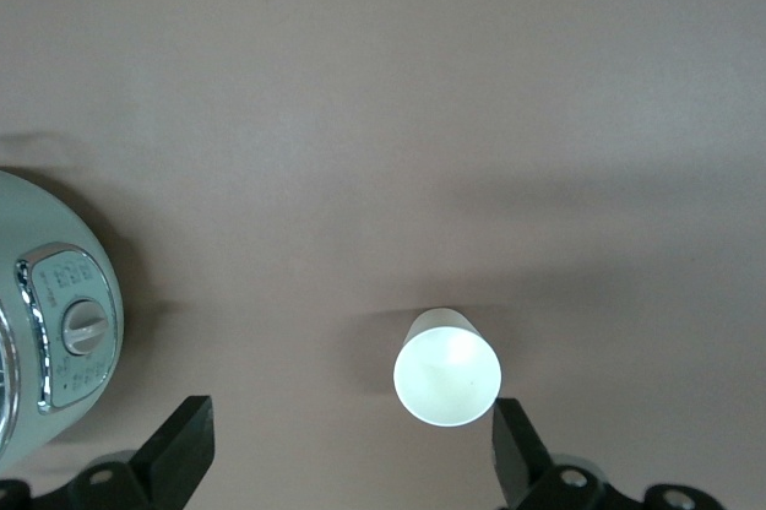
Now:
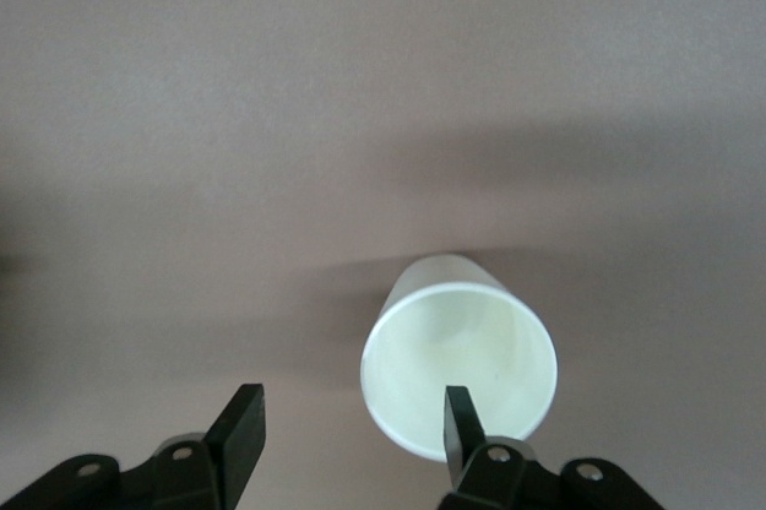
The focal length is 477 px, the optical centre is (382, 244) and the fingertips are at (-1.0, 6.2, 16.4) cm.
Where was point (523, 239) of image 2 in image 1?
[492, 299]
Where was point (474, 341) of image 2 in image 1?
[461, 362]
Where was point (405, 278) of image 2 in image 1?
[418, 322]
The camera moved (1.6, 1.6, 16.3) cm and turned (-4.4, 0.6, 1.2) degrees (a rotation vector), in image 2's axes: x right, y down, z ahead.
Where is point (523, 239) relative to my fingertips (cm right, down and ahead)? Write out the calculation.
Match in image 1: (492, 299)
Lens distortion: small
With the camera's turn undone = (492, 299) rotated by (4.4, -0.6, -1.2) degrees = (487, 260)
Shift in x = 487 - 523 = -36 px
Pixels from centre = 487 - 382 = 105 px
Depth = (focal length * move right - pixels from centre * move ahead) / shift = (477 * 1.6 - 105 * 16.3) / (-36) = (763.2 - 1711.5) / (-36) = -948.3 / (-36) = 26.3 cm
Right of the camera = (x - centre x) * depth / focal length = (523 - 382) * 26.3 / 477 = 7.8 cm
Down from the camera = (y - centre y) * depth / focal length = (239 - 244) * 26.3 / 477 = -0.3 cm
Offset = (right, down, depth) - fingertips = (7.8, -0.3, 26.3) - (-1.0, 6.2, 16.4) = (8.8, -6.5, 9.9) cm
Between the fingers? no
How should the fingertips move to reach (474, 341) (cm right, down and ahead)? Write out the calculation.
Match in image 1: (461, 362)
Lens distortion: small
With the camera's turn undone = (461, 362) rotated by (4.4, -0.6, -1.2) degrees = (457, 322)
Shift in y = 322 - 341 = -19 px
Pixels from centre = 322 - 244 = 78 px
Depth = (focal length * move down - pixels from centre * move ahead) / shift = (477 * 1.6 - 78 * 16.3) / (-19) = (763.2 - 1271.4) / (-19) = -508.2 / (-19) = 26.7 cm
Right of the camera = (x - centre x) * depth / focal length = (474 - 382) * 26.7 / 477 = 5.1 cm
Down from the camera = (y - centre y) * depth / focal length = (341 - 244) * 26.7 / 477 = 5.4 cm
Offset = (right, down, depth) - fingertips = (5.1, 5.4, 26.7) - (-1.0, 6.2, 16.4) = (6.1, -0.8, 10.3) cm
Between the fingers? no
